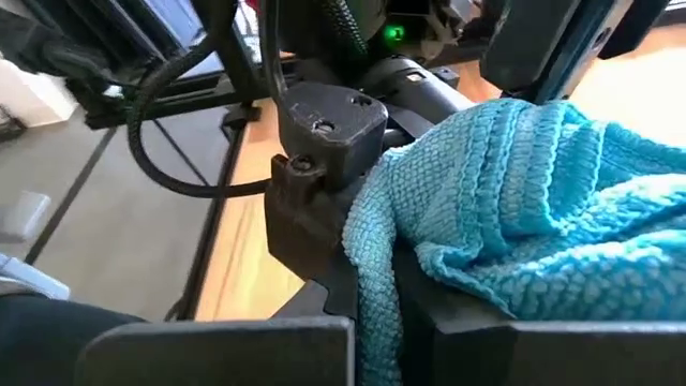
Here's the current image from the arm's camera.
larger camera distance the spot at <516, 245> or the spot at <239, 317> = The spot at <239, 317>
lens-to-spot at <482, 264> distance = 8 cm
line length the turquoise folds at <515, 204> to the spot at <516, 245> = 1 cm
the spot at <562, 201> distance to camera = 8 cm
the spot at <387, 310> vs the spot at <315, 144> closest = The spot at <387, 310>
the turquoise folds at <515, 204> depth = 7 cm
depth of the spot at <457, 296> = 7 cm
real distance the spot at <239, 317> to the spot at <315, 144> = 25 cm
